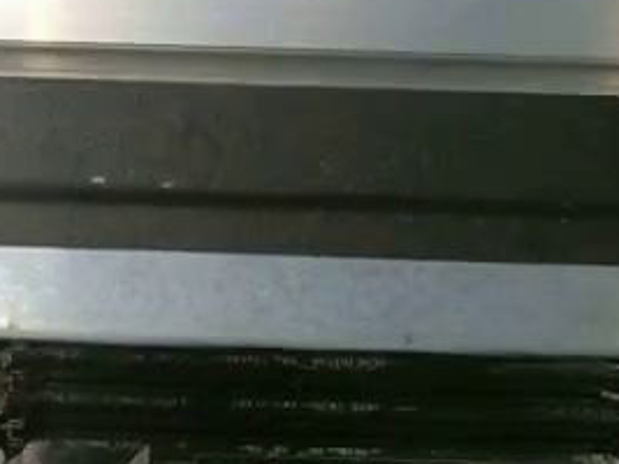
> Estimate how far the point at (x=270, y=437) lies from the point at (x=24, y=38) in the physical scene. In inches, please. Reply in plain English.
The distance separating the point at (x=24, y=38) and the point at (x=270, y=437) is roughly 5 in.
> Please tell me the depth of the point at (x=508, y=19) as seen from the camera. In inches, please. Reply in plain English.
The point at (x=508, y=19) lies at roughly 9 in from the camera.
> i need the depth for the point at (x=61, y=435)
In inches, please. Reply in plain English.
The estimated depth of the point at (x=61, y=435) from the camera is 8 in.
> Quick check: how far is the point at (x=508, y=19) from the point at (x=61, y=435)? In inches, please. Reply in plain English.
The vector from the point at (x=508, y=19) to the point at (x=61, y=435) has a length of 6 in.
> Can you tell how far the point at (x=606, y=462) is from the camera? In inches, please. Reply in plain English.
The point at (x=606, y=462) lies at roughly 9 in from the camera.
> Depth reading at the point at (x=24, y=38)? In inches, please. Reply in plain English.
Looking through the camera, the point at (x=24, y=38) is about 9 in away.
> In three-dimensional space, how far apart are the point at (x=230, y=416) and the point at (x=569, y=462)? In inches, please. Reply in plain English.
The real-world distance between the point at (x=230, y=416) and the point at (x=569, y=462) is approximately 3 in.
